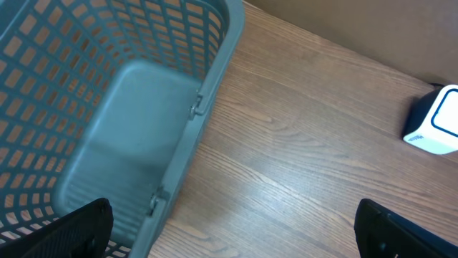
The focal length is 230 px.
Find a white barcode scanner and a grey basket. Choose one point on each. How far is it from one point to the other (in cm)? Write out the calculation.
White barcode scanner: pixel (431, 125), depth: about 46.5 cm
Grey basket: pixel (113, 64), depth: about 50.0 cm
Offset across the image: about 67.4 cm
Depth offset = 50.0 - 46.5 = 3.5 cm
Distance = sqrt(offset across the image^2 + depth offset^2) = sqrt(67.4^2 + 3.5^2) = 67.5 cm
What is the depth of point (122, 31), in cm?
43.5
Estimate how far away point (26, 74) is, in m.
0.32
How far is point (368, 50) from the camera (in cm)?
56.2
